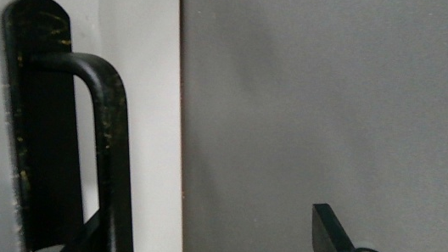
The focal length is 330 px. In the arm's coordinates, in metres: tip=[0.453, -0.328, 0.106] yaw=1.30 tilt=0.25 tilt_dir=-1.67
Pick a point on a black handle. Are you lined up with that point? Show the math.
Black handle: pixel (110, 150)
Going straight down, the gripper lands at: (260, 159)
Error right in the picture ≈ -0.020 m
Error up in the picture ≈ 0.053 m
Picture right, in the arm's axes = (cos(yaw), sin(yaw)) = (cos(1.30), sin(1.30)) = (0.267, 0.964)
Picture up, in the arm's axes = (-sin(yaw), cos(yaw)) = (-0.964, 0.267)
Move = error right × picture right + error up × picture up = -0.020 × (0.267, 0.964) + 0.053 × (-0.964, 0.267) = (-0.056, -0.005) m
New position = tip + move = (0.453, -0.328) + (-0.056, -0.005) = (0.397, -0.333) m
Length of the move = √((-0.056)² + (-0.005)²) = 0.056 m
Lined up (within 0.02 m)? 0.056 ≥ 0.02, so no
